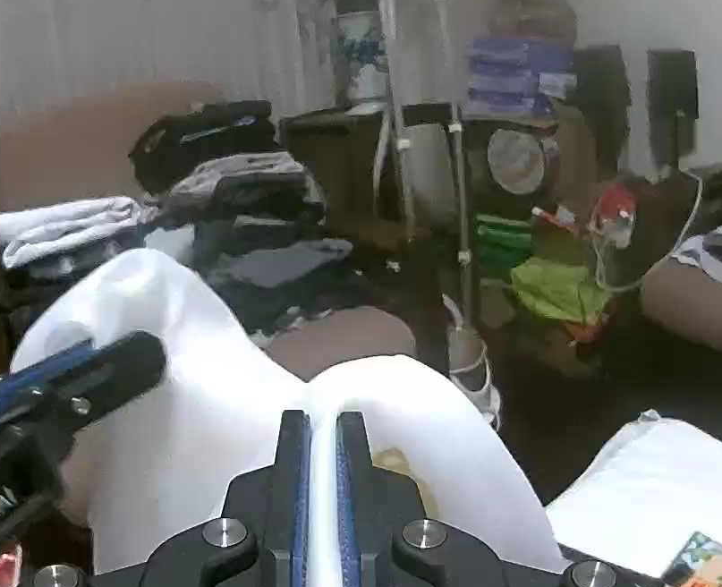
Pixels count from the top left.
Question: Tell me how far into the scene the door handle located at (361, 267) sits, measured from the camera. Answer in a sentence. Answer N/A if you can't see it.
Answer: N/A

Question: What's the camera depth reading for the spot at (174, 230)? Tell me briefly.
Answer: About 41.0 in from the camera.

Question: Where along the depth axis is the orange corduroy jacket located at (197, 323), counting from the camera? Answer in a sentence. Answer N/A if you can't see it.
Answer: N/A

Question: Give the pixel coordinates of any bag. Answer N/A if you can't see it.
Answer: (420, 424)

